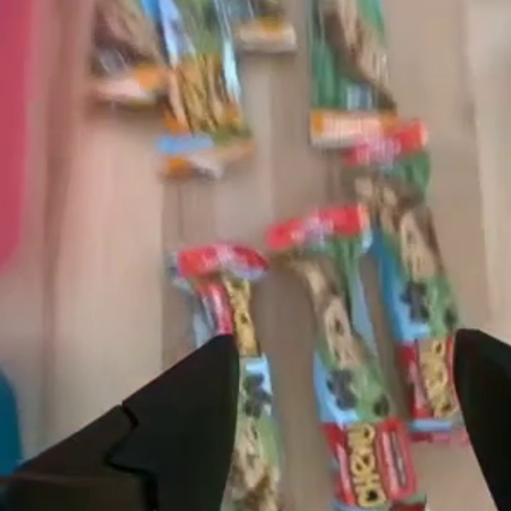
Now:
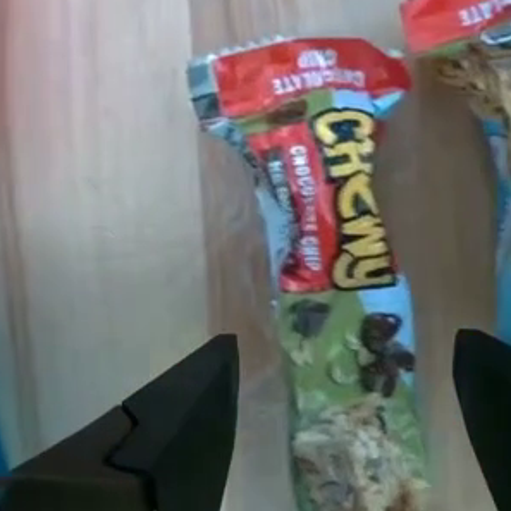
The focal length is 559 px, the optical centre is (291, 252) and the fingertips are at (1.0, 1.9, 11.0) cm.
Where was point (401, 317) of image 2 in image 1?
[264, 375]
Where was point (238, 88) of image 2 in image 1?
[188, 264]
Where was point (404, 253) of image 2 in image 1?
[267, 347]
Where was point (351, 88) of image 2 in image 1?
[241, 267]
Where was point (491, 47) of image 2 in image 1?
[302, 252]
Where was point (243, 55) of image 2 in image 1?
[191, 249]
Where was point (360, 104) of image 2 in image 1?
[245, 275]
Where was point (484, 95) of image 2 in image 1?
[300, 272]
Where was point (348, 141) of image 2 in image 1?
[238, 291]
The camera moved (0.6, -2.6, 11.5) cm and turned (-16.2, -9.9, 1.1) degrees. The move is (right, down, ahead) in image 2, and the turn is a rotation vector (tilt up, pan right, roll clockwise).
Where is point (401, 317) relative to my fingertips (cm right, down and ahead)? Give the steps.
In image 1: (264, 375)
Lens distortion: small
Corrected for the turn = (264, 375) rotated by (16.2, 9.9, -1.1) degrees = (362, 214)
Parallax in y = 214 − 317 = -103 px
Pixels from centre = 214 − 252 = -38 px
Depth = (focal length × move down − pixels from centre × move ahead) / parallax = (559 × (-2.6) − (-38) × 11.5) / (-103) = (-1453.4 − (-437)) / (-103) = -1016.4 / (-103) = 9.9 cm
Right of the camera = (x − centre x) × depth / focal length = (401 − 291) × 9.9 / 559 = 1.9 cm
Down from the camera = (y − centre y) × depth / focal length = (317 − 252) × 9.9 / 559 = 1.2 cm
From the fingertips = (right, down, depth) − fingertips = (1.9, 1.2, 9.9) − (1.0, 1.9, 11.0) = (0.9, -0.7, -1.1) cm
Is that point where the fingertips would close? maybe
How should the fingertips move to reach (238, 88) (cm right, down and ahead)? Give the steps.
In image 1: (188, 264)
Lens distortion: small
Corrected for the turn = (188, 264) rotated by (16.2, 9.9, -1.1) degrees = (283, 104)
Parallax in x = 283 − 238 = 45 px
Pixels from centre = 283 − 291 = -8 px
Depth = (focal length × move right − pixels from centre × move ahead) / parallax = (559 × 0.6 − (-8) × 11.5) / 45 = (335.4 − (-92)) / 45 = 427.4 / 45 = 9.5 cm
Right of the camera = (x − centre x) × depth / focal length = (238 − 291) × 9.5 / 559 = -0.9 cm
Down from the camera = (y − centre y) × depth / focal length = (88 − 252) × 9.5 / 559 = -2.8 cm
From the fingertips = (right, down, depth) − fingertips = (-0.9, -2.8, 9.5) − (1.0, 1.9, 11.0) = (-1.9, -4.7, -1.5) cm
Is that point where the fingertips would close? no
